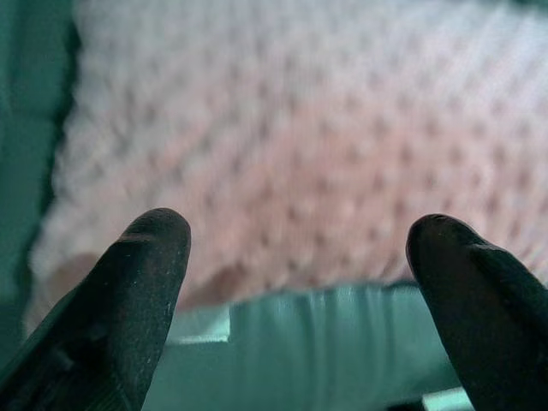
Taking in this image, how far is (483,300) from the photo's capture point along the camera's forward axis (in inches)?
2.79

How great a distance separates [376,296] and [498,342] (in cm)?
17.4

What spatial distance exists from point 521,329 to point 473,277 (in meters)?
0.014

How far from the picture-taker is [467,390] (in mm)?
79

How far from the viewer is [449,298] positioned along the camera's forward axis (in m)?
0.084

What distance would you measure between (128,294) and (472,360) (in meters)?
0.073

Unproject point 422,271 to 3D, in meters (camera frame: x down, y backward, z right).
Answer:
(0.019, -0.099, 0.041)

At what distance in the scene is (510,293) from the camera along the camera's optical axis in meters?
0.065

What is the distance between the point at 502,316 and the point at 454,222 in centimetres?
3.2

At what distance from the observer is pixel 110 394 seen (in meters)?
0.061

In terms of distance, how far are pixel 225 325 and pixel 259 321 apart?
0.85 inches

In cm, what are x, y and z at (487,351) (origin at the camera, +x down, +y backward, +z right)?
(2.9, -7.0, 4.2)

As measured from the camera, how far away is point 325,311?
23.0cm

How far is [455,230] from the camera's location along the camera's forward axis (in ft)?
0.288

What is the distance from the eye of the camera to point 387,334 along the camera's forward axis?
0.240m

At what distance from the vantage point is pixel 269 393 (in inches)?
8.93

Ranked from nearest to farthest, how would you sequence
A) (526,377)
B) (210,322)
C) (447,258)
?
(526,377)
(447,258)
(210,322)

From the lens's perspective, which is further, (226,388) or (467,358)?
(226,388)

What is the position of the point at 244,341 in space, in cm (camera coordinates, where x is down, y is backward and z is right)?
(8.7, -22.2, -2.2)

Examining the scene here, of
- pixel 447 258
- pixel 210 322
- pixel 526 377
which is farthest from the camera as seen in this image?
pixel 210 322

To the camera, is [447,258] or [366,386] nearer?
[447,258]

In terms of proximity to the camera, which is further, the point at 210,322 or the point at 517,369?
the point at 210,322
